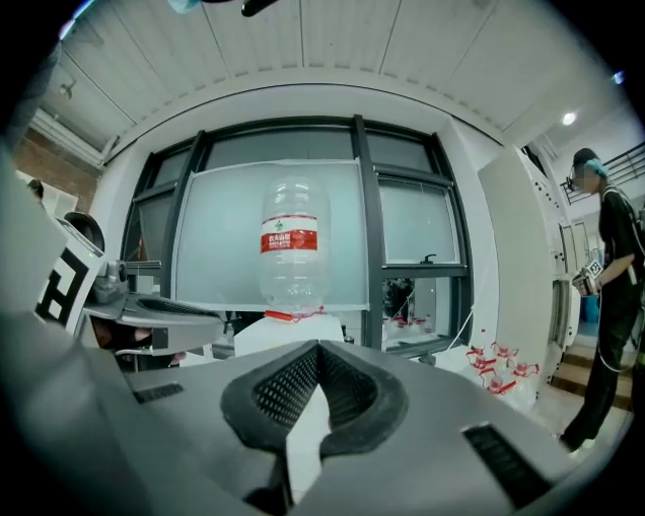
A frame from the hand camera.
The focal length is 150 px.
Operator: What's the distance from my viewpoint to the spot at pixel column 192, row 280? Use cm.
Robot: about 100.0 cm
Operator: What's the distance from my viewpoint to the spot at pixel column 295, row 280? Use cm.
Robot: about 40.0 cm
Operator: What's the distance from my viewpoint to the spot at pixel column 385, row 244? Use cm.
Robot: about 107.7 cm
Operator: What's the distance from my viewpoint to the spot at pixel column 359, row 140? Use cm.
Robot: about 111.8 cm
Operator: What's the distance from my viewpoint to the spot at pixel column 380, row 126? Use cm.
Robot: about 124.4 cm
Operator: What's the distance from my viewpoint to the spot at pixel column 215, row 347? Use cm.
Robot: about 94.9 cm
